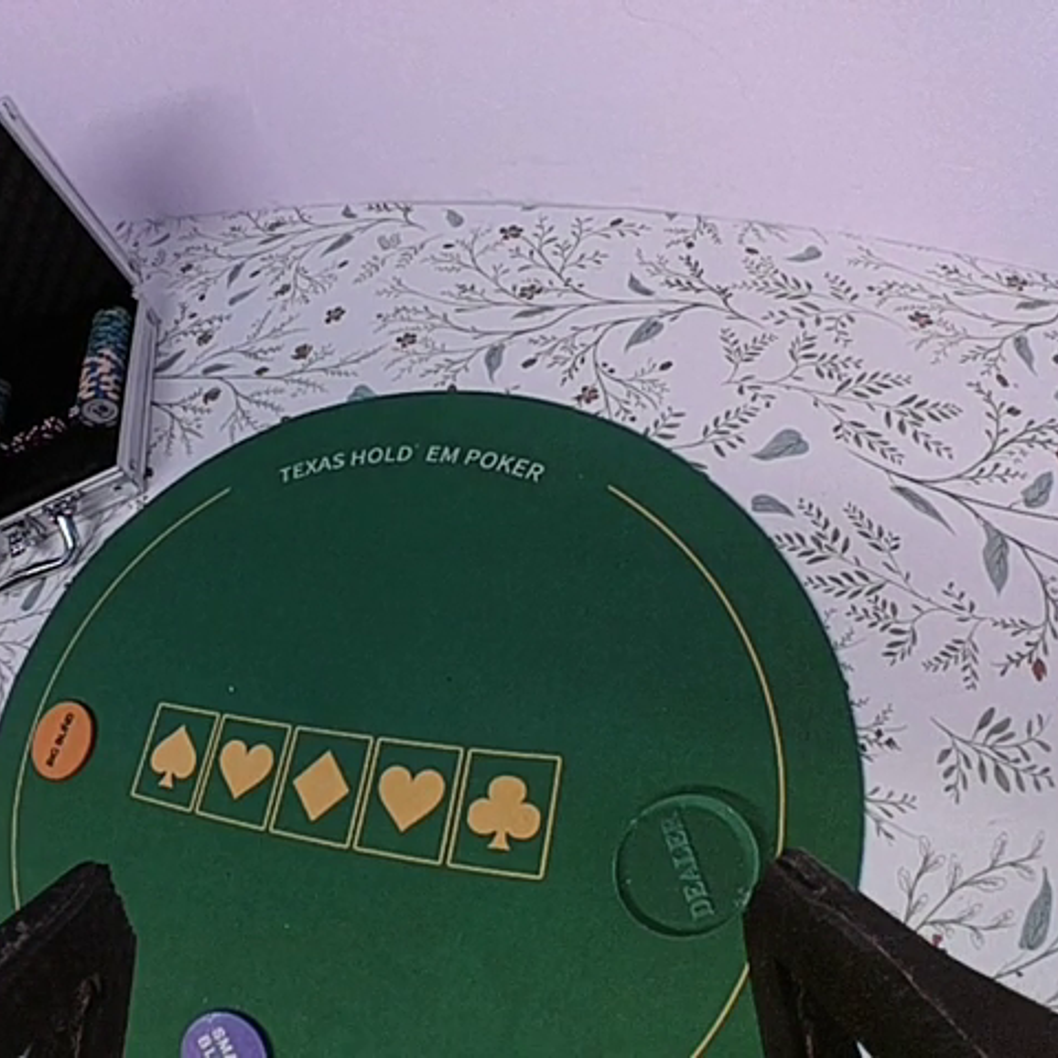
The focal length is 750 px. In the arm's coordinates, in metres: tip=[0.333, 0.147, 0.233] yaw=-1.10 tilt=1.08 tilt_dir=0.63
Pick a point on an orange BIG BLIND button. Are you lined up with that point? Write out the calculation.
Orange BIG BLIND button: pixel (65, 732)
Going straight down, the gripper lands at: (593, 953)
Error right in the image ≈ -0.291 m
Error up in the image ≈ 0.122 m
Image right, in the arm's axes = (cos(yaw), sin(yaw)) = (cos(-1.10), sin(-1.10)) = (0.454, -0.891)
Image up, in the arm's axes = (-sin(yaw), cos(yaw)) = (0.891, 0.454)
Move = error right * image right + error up * image up = -0.291 * (0.454, -0.891) + 0.122 * (0.891, 0.454) = (-0.023, 0.315) m
Target = tip + move = (0.333, 0.147) + (-0.023, 0.315) = (0.310, 0.462) m
Length of the move = sqrt((-0.023)^2 + 0.315^2) = 0.316 m
Lined up (within 0.02 m)? 0.316 >= 0.02, so no
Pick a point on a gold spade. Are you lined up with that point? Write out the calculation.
Gold spade: pixel (173, 761)
Going straight down, the gripper lands at: (593, 953)
Error right in the image ≈ -0.210 m
Error up in the image ≈ 0.103 m
Image right, in the arm's axes = (cos(yaw), sin(yaw)) = (cos(-1.10), sin(-1.10)) = (0.454, -0.891)
Image up, in the arm's axes = (-sin(yaw), cos(yaw)) = (0.891, 0.454)
Move = error right * image right + error up * image up = -0.210 * (0.454, -0.891) + 0.103 * (0.891, 0.454) = (-0.004, 0.234) m
Target = tip + move = (0.333, 0.147) + (-0.004, 0.234) = (0.329, 0.381) m
Length of the move = sqrt((-0.004)^2 + 0.234^2) = 0.234 m
Lined up (within 0.02 m)? 0.234 >= 0.02, so no
